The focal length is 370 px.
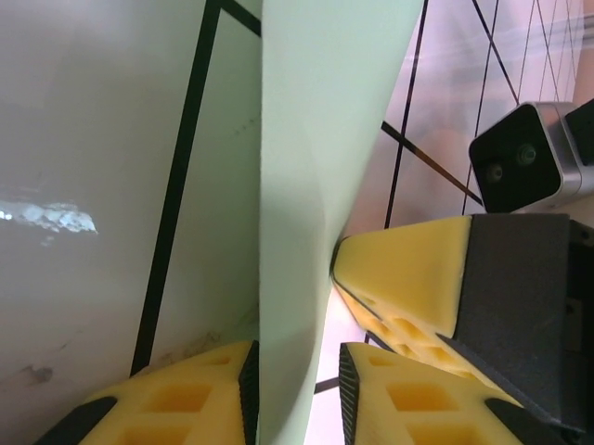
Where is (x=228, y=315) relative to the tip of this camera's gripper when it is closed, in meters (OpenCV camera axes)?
(-0.019, -0.011, 0.001)

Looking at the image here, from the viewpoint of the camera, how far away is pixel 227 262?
3.63 inches

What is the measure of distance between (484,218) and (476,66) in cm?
15.8

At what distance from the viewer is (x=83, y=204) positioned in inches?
2.57

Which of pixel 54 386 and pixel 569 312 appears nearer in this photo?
pixel 54 386

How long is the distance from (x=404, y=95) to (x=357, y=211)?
0.187 feet

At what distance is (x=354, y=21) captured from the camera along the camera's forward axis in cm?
11.3

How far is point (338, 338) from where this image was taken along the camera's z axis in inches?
5.30

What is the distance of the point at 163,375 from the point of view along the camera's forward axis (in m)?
0.07

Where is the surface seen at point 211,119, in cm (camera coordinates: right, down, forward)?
(-1.9, -2.4, 8.4)

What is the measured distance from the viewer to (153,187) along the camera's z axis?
0.07 metres

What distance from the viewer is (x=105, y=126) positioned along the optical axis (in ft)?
0.22

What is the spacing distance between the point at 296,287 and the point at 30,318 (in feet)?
0.20

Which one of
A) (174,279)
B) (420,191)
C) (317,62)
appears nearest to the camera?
(174,279)

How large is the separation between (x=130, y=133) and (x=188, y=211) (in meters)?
0.02

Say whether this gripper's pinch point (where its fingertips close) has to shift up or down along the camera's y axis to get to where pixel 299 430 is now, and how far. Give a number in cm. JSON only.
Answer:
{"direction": "down", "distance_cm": 3.0}

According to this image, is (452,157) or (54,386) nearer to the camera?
(54,386)

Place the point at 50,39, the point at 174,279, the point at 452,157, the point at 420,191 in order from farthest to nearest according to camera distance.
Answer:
the point at 452,157
the point at 420,191
the point at 174,279
the point at 50,39

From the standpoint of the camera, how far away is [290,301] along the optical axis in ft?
0.33

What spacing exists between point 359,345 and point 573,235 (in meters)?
0.08

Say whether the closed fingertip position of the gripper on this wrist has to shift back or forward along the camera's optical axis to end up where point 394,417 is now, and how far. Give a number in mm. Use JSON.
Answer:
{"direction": "back", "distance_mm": 35}

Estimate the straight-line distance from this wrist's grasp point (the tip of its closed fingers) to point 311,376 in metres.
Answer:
0.02

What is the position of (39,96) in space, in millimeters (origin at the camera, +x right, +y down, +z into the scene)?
(-41, -21, 59)

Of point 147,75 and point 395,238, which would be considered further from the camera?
point 395,238

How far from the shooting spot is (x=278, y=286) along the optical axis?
0.322ft

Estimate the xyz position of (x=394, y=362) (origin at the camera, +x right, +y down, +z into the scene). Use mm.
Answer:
(21, 29, 77)

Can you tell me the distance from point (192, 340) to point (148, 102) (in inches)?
2.12
